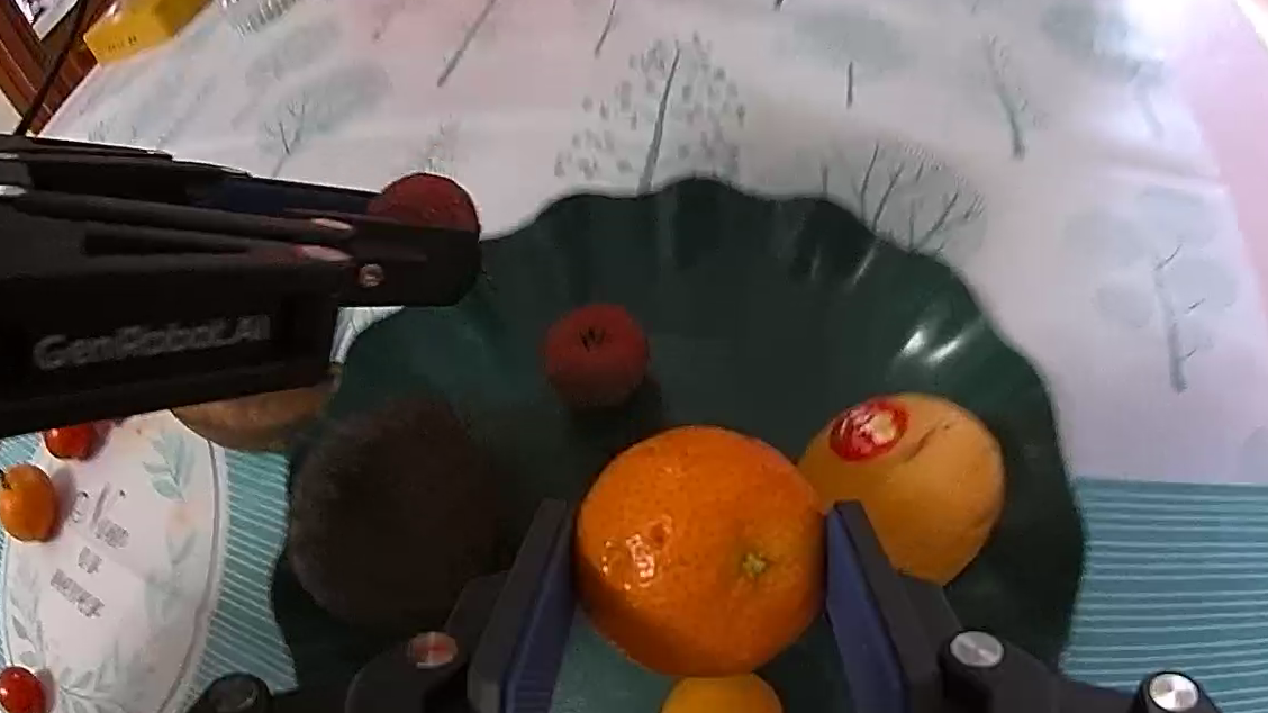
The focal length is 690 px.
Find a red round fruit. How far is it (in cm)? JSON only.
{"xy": [595, 353], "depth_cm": 20.2}
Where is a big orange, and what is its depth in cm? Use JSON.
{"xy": [700, 531], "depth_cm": 10.5}
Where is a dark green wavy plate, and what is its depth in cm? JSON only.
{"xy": [782, 313], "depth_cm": 22.5}
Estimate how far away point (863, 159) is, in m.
0.276
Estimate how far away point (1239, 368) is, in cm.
20.4
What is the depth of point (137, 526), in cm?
22.0
